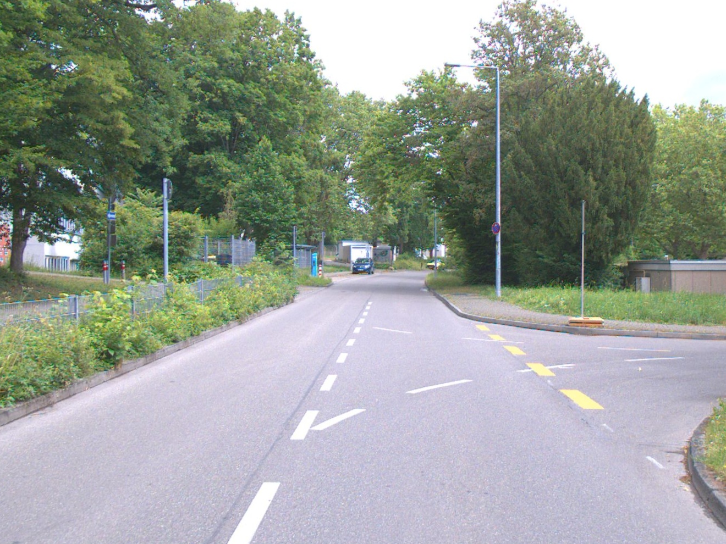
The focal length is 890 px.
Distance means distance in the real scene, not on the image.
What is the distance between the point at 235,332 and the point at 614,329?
9.05 metres

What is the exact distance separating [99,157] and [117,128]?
7.75 feet

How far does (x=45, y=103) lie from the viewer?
21165mm

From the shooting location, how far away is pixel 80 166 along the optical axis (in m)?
25.5

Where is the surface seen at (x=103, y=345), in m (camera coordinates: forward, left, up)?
(11.53, 3.30, -0.89)

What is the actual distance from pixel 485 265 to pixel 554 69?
12.5 metres

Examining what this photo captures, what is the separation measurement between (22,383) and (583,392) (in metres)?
6.41

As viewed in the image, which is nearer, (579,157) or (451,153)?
(579,157)

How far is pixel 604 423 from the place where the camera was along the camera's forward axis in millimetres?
8661

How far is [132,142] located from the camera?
25.4 m

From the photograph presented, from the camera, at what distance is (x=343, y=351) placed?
50.9ft

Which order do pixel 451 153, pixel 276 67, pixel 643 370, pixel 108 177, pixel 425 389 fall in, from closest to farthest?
pixel 425 389 < pixel 643 370 < pixel 108 177 < pixel 451 153 < pixel 276 67

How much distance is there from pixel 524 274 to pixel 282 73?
32325mm

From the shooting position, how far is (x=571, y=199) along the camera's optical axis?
34523mm

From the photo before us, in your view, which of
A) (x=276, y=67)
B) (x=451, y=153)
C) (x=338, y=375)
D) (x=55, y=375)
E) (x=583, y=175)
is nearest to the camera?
(x=55, y=375)

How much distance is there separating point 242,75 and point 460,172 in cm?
2472

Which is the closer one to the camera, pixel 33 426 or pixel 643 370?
pixel 33 426

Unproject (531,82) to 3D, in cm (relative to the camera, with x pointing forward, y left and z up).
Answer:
(3806, -730, 786)

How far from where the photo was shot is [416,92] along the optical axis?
44.0 meters

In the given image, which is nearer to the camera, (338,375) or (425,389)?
(425,389)

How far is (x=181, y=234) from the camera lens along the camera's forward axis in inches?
1726

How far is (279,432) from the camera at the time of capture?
809 cm

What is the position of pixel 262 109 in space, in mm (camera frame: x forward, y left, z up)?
(69646, 7791, 12116)
